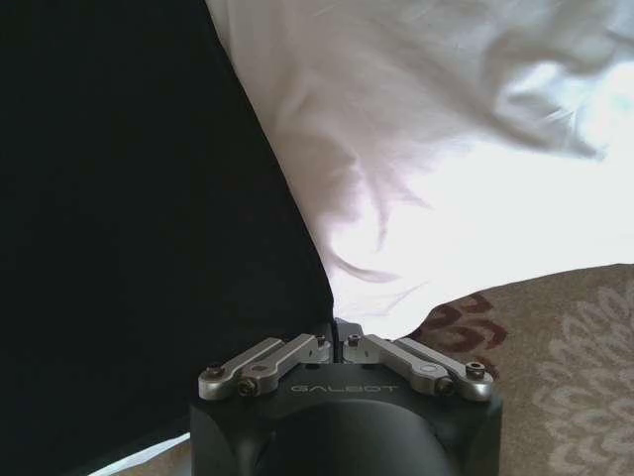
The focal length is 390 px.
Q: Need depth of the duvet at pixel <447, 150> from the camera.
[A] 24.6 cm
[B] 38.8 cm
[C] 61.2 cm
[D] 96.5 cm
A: [A]
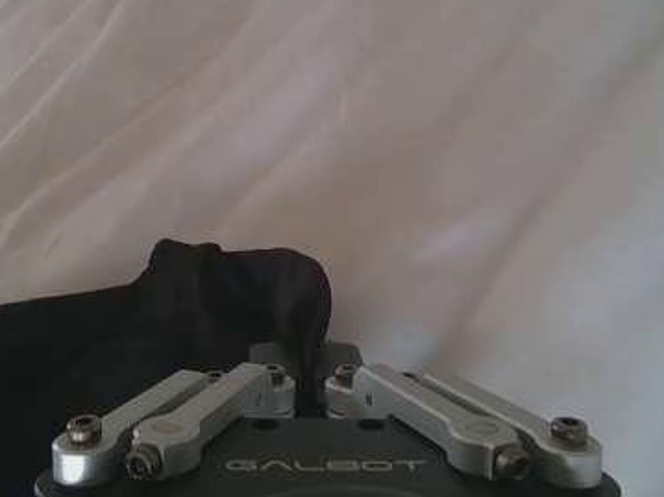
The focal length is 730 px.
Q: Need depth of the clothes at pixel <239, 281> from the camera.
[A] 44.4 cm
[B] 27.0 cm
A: [B]
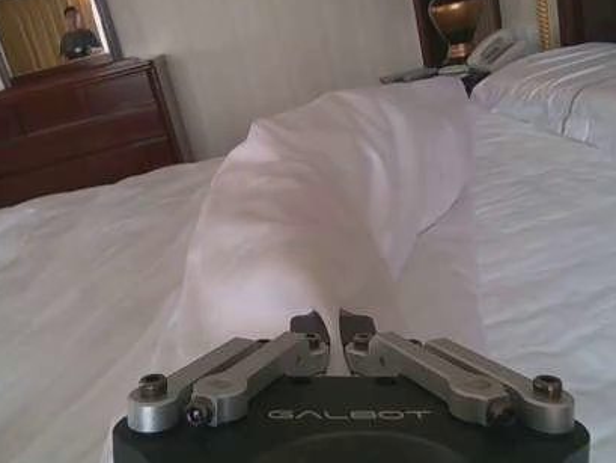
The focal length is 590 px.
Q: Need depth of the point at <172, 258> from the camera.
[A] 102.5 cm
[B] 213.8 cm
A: [A]
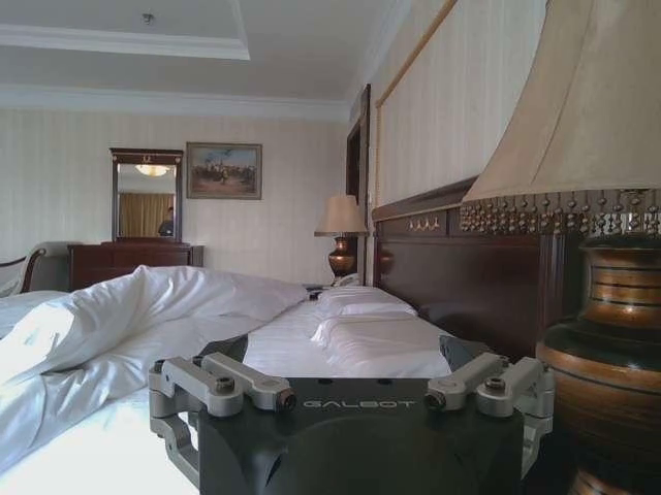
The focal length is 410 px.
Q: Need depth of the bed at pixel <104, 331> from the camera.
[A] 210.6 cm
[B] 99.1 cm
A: [B]
